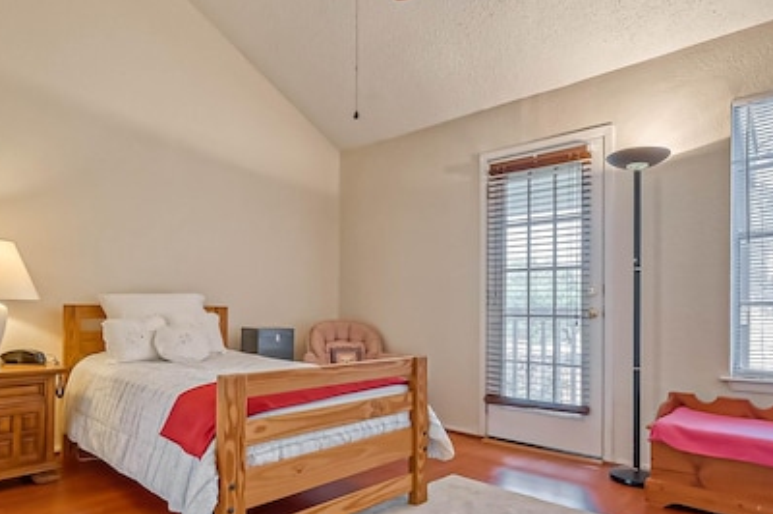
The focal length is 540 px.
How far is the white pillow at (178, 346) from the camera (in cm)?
341.4
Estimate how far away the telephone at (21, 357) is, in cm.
318.2
